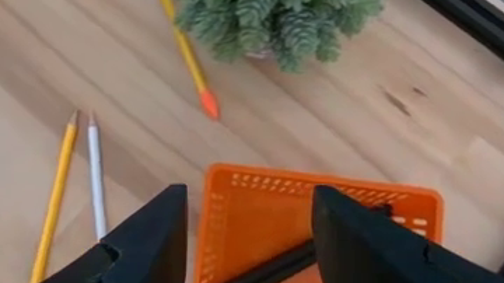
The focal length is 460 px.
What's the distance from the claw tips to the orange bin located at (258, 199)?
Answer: 24.1 cm.
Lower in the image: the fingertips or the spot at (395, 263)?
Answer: The spot at (395, 263).
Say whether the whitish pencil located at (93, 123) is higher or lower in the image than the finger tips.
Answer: Higher.
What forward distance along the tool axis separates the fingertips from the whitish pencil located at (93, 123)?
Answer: 24.2 cm.
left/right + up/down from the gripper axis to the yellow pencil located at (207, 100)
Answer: Left 1.4 cm and down 5.1 cm.
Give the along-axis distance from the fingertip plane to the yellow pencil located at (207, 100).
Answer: 24.4 cm.
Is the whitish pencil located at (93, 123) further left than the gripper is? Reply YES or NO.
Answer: YES.
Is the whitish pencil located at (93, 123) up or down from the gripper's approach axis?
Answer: Down.
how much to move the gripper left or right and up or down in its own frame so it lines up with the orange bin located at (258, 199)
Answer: Right 2.4 cm and down 11.9 cm.
